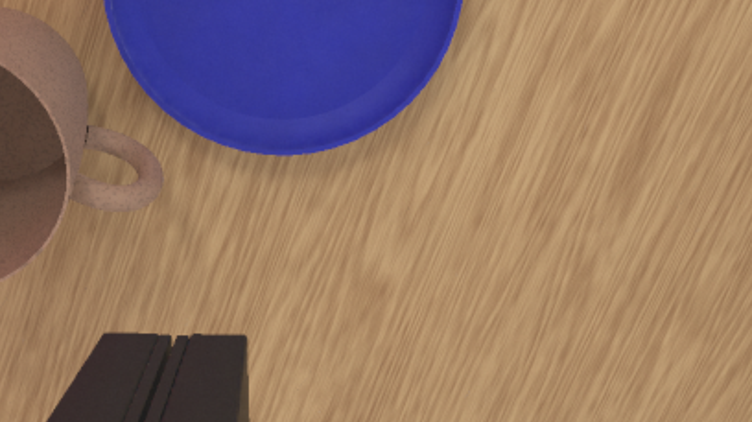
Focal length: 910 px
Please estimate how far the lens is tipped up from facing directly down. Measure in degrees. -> 24
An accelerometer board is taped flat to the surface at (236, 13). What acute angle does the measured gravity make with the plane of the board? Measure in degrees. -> 90
